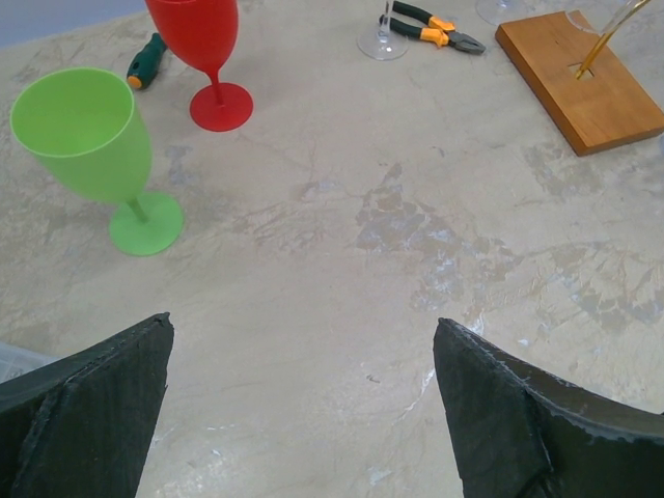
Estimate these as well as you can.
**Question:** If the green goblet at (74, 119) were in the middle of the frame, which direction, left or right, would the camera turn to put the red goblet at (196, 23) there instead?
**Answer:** right

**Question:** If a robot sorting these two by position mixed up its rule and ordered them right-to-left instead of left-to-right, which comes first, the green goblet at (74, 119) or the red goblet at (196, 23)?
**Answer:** the red goblet

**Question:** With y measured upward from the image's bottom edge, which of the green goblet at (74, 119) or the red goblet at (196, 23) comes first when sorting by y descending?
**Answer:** the red goblet

